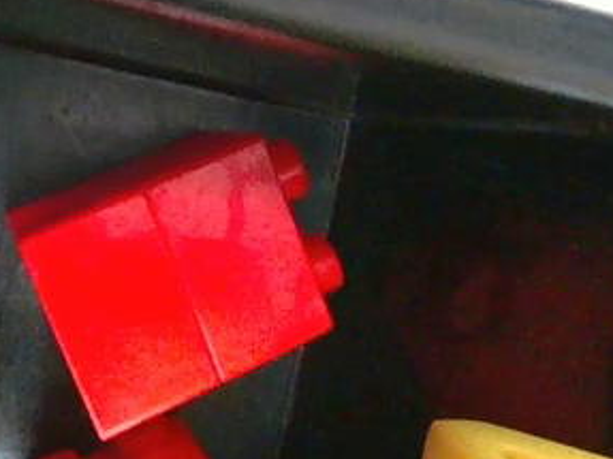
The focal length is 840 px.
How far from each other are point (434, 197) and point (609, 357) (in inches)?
1.61

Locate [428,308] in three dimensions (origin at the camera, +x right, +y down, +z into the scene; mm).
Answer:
(17, 11, 130)

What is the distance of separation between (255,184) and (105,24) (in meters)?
0.039

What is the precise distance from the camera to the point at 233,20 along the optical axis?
7.4 centimetres

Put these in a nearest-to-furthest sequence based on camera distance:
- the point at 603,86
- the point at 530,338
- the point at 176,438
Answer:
the point at 603,86 → the point at 530,338 → the point at 176,438

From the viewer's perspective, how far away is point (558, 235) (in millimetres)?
108

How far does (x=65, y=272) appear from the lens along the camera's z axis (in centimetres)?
11.5

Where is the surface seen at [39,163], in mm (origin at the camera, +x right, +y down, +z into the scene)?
(-45, -11, 138)

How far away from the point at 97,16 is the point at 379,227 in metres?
0.074

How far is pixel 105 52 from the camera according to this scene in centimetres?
11.8

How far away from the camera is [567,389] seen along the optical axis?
0.341 feet

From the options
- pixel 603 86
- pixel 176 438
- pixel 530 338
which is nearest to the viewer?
pixel 603 86

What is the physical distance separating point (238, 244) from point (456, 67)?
1.97 inches

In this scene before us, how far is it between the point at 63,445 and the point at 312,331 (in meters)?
0.053

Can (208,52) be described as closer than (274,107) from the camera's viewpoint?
Yes

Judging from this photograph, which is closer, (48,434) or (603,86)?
(603,86)

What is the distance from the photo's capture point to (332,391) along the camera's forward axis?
151 millimetres

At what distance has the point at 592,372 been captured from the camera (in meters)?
0.101

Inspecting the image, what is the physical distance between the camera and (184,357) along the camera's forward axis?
0.402 ft

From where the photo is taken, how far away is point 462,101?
10.2cm

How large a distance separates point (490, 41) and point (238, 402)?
9.6 centimetres

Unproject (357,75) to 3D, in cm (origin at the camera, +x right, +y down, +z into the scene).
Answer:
(0.6, -1.8, 9.9)

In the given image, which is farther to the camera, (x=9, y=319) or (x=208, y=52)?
(x=9, y=319)
